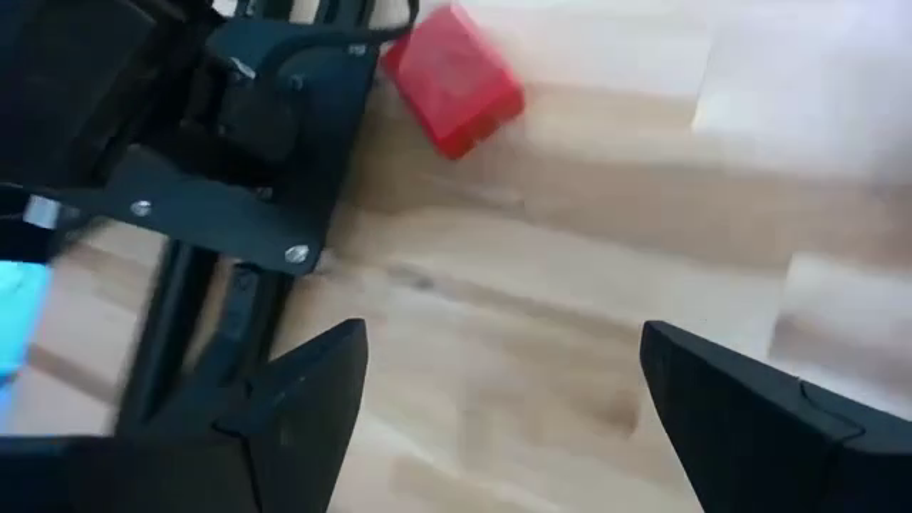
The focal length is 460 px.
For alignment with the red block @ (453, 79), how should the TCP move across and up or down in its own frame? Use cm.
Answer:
You'd move 1.3 cm left and 6.1 cm up.
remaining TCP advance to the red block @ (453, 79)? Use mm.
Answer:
121 mm in the pointing direction.
